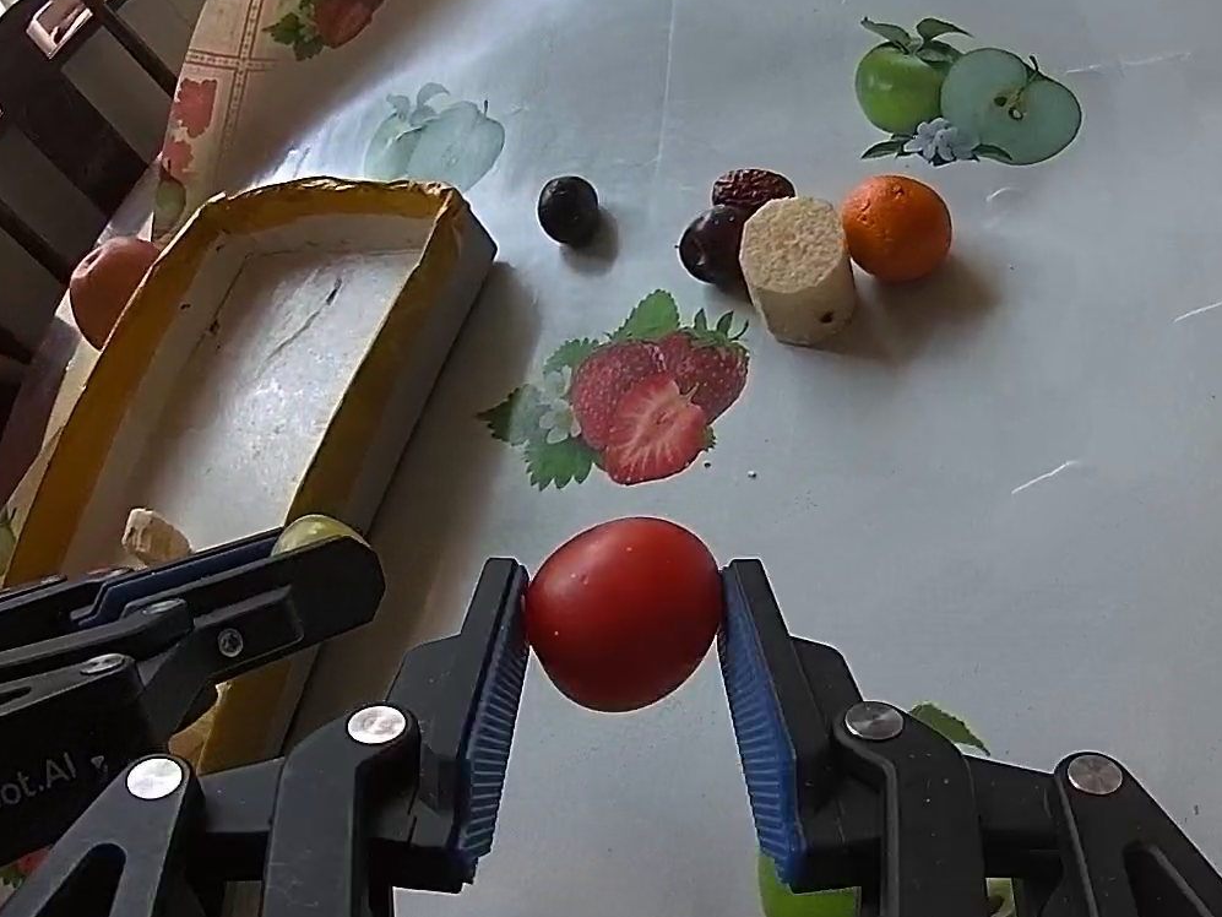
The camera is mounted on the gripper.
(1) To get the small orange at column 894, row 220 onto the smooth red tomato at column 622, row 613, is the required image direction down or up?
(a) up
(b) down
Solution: (b)
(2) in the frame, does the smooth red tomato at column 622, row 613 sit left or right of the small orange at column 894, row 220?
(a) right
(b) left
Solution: (b)
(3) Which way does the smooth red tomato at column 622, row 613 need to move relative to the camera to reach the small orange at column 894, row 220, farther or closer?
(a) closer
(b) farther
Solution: (b)
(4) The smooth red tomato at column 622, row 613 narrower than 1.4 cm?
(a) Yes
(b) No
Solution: (b)
